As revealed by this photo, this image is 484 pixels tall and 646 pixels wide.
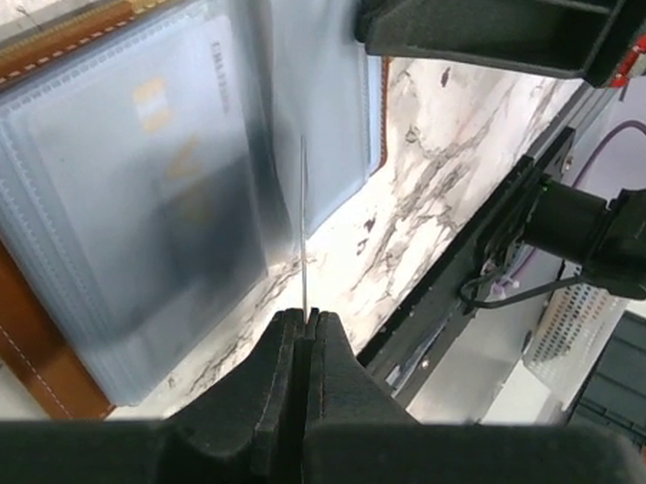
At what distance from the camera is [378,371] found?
374 mm

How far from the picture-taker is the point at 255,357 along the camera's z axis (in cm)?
10.5

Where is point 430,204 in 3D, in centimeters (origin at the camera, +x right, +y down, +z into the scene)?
(6.2, -2.2, 32.3)

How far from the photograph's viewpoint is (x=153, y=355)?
0.154m

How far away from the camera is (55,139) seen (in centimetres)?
10.5

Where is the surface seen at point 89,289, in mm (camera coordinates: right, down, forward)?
(-53, 11, 128)

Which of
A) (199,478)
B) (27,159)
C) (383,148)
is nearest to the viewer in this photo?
(199,478)

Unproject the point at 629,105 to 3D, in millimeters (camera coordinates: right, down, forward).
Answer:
(391, -174, 706)

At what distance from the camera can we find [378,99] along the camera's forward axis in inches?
8.14

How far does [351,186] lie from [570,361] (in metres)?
0.918

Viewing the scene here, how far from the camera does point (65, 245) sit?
0.386ft

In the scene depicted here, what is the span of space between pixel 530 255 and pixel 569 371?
0.478 meters

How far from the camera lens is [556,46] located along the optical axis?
19.8 centimetres

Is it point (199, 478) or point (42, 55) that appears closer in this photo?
point (199, 478)

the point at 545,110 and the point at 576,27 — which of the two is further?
the point at 545,110

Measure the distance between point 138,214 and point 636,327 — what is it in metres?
2.911

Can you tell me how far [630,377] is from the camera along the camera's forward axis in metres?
2.483

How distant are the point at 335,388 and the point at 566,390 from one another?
105.4 centimetres

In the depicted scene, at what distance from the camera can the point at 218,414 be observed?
0.258 feet

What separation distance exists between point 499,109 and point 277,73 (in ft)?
0.785

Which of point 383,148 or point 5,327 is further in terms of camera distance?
point 383,148

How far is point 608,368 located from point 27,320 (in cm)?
282.6

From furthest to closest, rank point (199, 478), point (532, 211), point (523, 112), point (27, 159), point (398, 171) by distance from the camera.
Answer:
point (532, 211) > point (523, 112) > point (398, 171) > point (27, 159) > point (199, 478)
